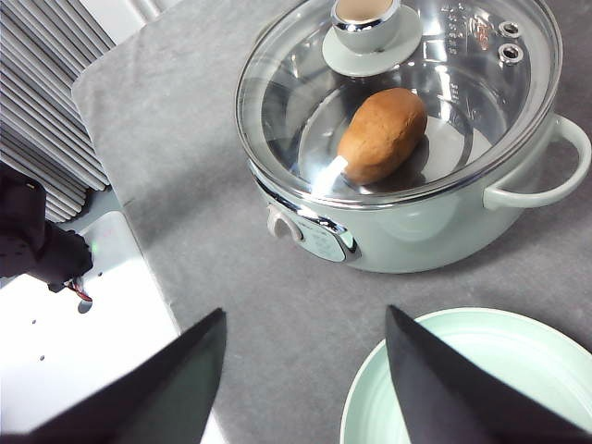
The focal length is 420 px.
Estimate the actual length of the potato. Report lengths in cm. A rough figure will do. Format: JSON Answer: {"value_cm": 9}
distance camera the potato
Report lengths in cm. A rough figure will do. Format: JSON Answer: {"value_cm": 34}
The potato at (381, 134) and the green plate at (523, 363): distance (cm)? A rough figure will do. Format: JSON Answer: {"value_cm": 21}
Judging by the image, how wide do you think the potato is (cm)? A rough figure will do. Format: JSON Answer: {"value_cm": 6}
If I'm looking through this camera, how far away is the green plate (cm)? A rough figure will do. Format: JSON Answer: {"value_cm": 31}
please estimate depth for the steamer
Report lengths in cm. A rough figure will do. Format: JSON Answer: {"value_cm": 35}
